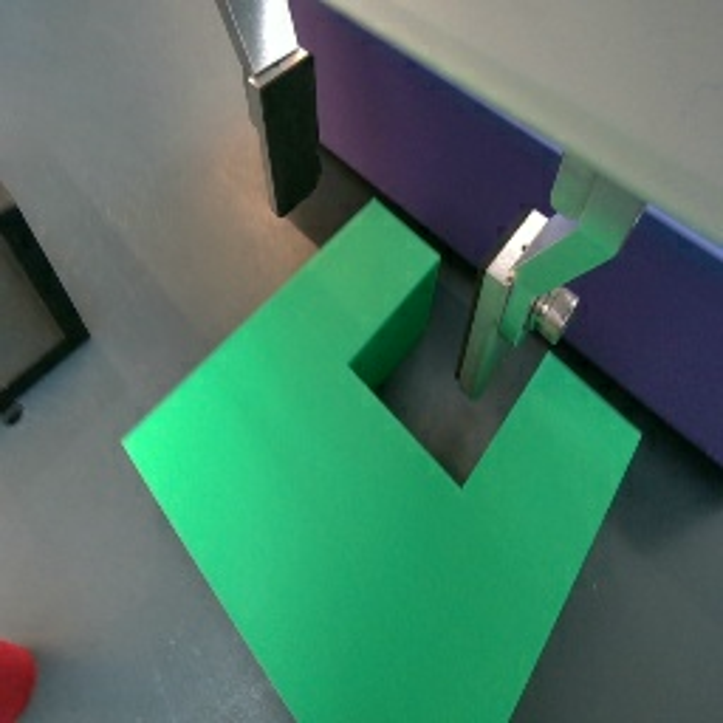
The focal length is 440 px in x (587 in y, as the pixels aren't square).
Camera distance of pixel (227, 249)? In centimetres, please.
It's about 18.3 cm away.
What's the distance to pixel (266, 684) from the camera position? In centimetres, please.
Approximately 11.8 cm.
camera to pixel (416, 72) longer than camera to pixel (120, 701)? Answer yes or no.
Yes
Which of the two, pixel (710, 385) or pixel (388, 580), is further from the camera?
The more distant is pixel (710, 385).
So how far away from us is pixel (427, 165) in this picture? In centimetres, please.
About 17.0 cm from the camera.
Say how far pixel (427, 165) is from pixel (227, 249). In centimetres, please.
Approximately 8.5 cm.
